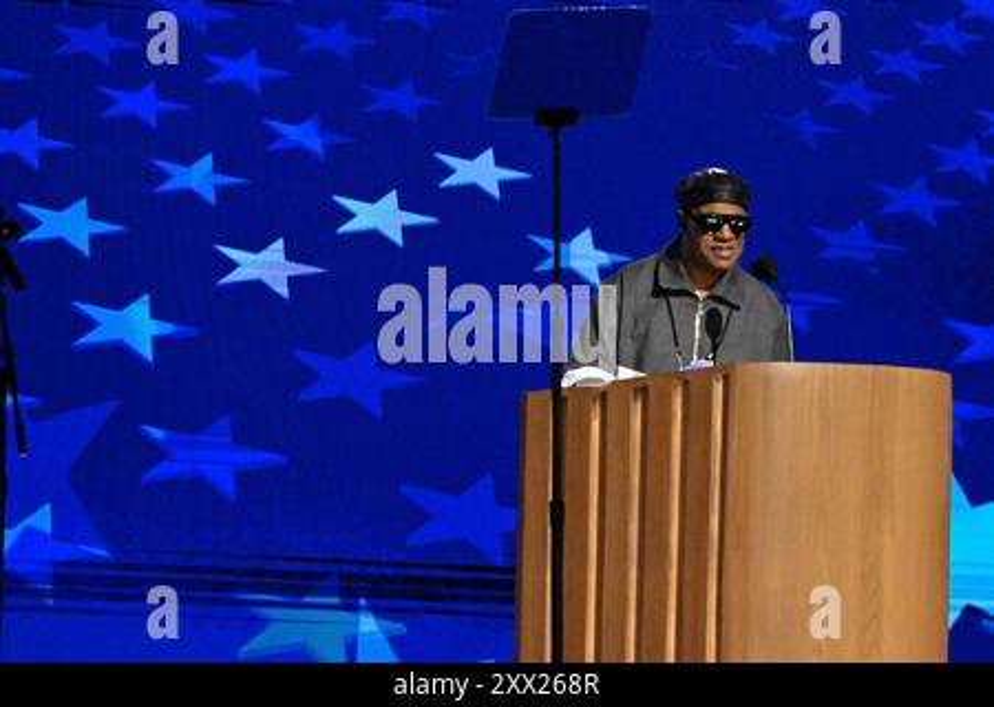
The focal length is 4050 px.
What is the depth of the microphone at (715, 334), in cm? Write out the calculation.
Edge pixels: (714, 307), (714, 361)
Physical span across the line of sight ~ 14.1 cm
Span in the image = 361 - 307 = 54 px
Distance from the camera = focal length * physical span / span in the image = 4050 * 14.1 / 54 = 1057.5 cm
